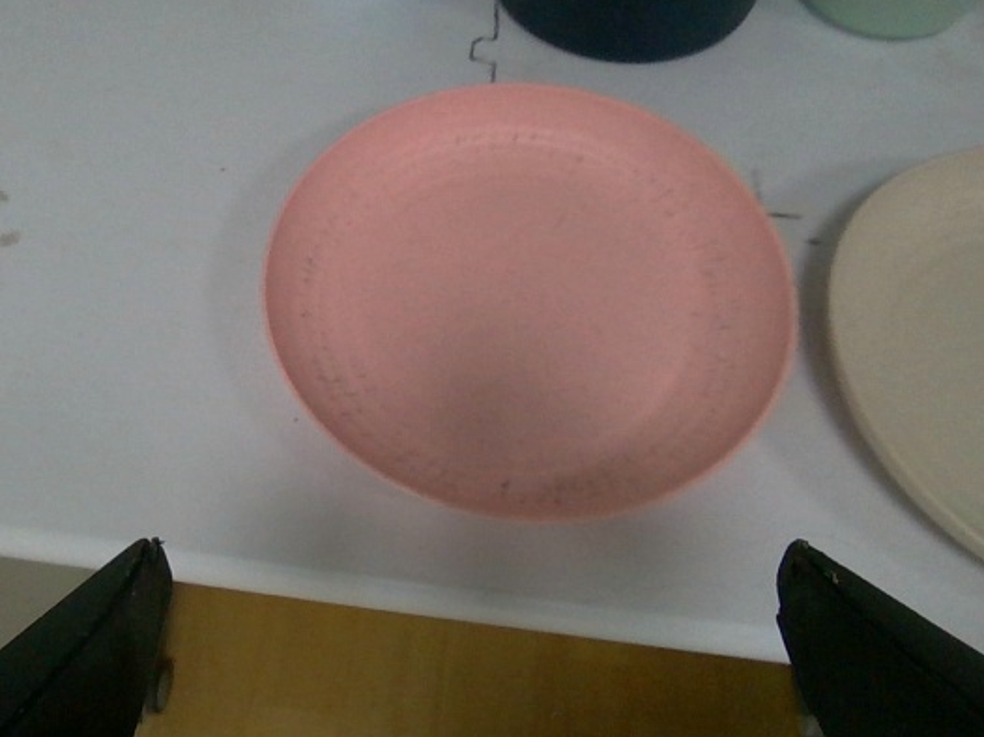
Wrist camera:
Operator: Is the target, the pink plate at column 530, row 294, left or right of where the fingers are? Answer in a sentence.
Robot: In this image, the pink plate at column 530, row 294 sits on the gripper's right.
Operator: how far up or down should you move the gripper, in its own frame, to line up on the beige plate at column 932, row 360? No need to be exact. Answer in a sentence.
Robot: The up/down offset of the beige plate at column 932, row 360 from the tool axis, in the tool frame, is 3 in down.
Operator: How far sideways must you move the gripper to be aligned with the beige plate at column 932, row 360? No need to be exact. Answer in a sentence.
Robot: The sideways correction needed to align the end effector with the beige plate at column 932, row 360 is 9 in to the right.
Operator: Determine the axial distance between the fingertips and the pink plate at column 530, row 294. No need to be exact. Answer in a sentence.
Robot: Along the gripper's pointing direction, the pink plate at column 530, row 294 lies ahead of the fingertips by 10 in.
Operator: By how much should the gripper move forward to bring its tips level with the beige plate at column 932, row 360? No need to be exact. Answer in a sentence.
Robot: The approach-axis offset between the TCP and the beige plate at column 932, row 360 is 8 in.
